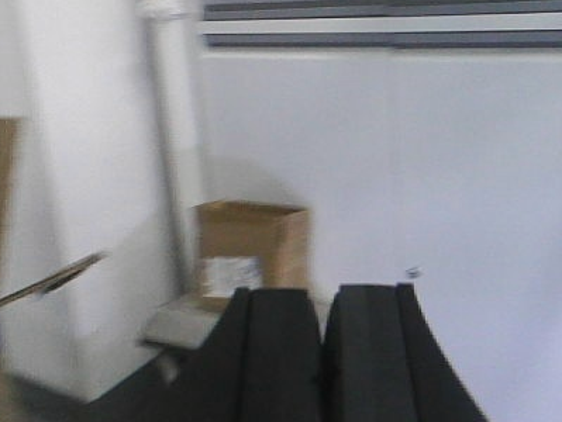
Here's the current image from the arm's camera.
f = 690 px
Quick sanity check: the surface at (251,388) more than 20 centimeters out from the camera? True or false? false
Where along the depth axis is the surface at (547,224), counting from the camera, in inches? The surface at (547,224) sits about 44 inches away.
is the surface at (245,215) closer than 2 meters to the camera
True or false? true
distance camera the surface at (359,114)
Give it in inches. Its depth is about 49 inches.
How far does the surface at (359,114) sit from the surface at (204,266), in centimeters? approx 44 centimeters
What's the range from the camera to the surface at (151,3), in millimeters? The camera is 1452 millimeters from the surface at (151,3).
